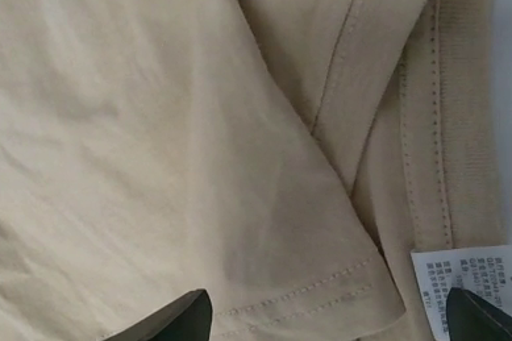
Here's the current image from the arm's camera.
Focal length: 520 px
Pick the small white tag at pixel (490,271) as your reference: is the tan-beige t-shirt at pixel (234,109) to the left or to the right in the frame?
Left

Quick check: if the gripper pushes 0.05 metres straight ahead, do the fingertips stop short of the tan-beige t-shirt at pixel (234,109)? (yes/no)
No

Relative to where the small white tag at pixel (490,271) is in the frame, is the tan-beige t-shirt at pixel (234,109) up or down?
Up

